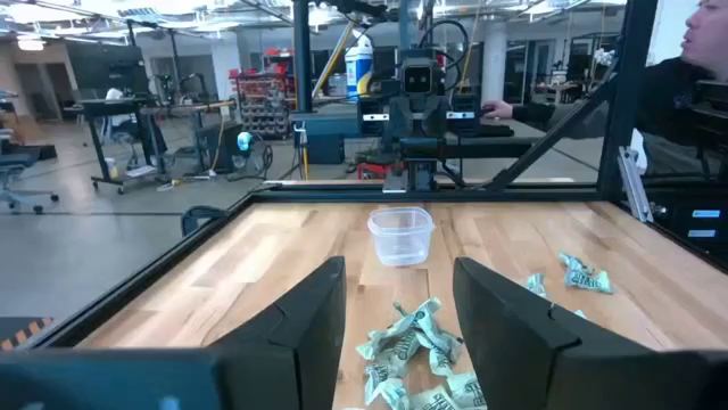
Between point (72, 211) and point (663, 303), the one closer to the camera is point (663, 303).
The distance from the camera to point (60, 42) is 11 ft.
Between point (439, 322) and point (187, 170), the one that comes first in depth is point (439, 322).
In terms of distance to the camera, between point (106, 245) and point (515, 235) the larger belongs to point (106, 245).
Going straight from point (60, 42) to point (106, 245) covers 9 ft.
A string stretched from point (72, 211) to point (515, 235) would measure 10 ft.
